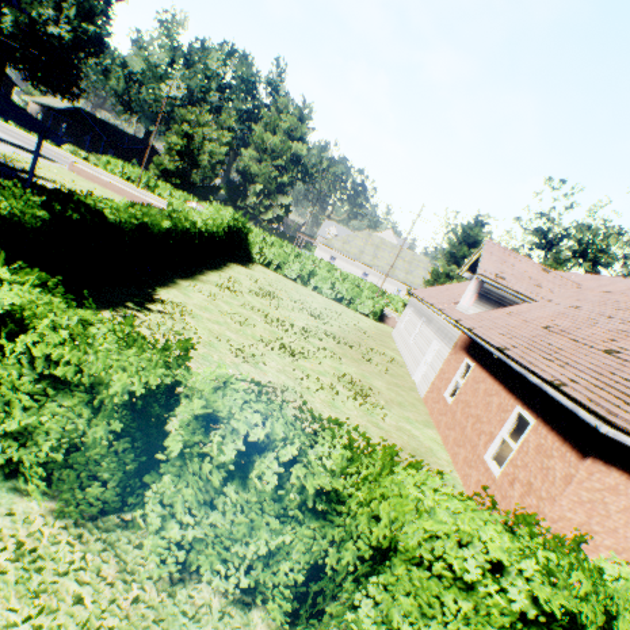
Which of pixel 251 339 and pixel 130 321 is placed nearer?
pixel 130 321

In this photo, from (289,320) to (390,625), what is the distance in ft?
55.0

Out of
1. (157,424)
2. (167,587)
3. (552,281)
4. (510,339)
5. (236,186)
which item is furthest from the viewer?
(236,186)

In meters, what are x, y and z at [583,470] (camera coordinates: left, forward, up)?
(-4.71, 7.68, -2.77)

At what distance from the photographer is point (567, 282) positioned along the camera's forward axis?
62.7 ft

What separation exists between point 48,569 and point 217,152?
80.7 m

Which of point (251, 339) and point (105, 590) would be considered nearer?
point (105, 590)

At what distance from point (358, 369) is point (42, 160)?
33.6 metres

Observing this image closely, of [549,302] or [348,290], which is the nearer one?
[549,302]

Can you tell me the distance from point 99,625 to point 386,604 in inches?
114

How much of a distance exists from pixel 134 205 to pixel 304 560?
15.6m

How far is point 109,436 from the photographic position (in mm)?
4656

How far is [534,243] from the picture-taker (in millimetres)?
55569

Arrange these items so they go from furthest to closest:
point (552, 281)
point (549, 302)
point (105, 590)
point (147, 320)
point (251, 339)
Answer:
point (552, 281) > point (549, 302) > point (251, 339) > point (147, 320) > point (105, 590)

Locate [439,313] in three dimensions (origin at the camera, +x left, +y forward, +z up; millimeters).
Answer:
(-5716, 20433, -13)

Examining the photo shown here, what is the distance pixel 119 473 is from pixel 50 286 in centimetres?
260

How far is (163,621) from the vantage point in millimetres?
4115

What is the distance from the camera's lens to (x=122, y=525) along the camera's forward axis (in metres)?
4.96

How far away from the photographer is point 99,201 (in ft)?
45.5

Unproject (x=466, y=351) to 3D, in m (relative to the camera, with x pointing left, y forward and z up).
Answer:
(-5.46, 15.95, -1.38)

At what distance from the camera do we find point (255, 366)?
12591 mm

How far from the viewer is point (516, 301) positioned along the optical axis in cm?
1855

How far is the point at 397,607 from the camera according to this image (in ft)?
14.5
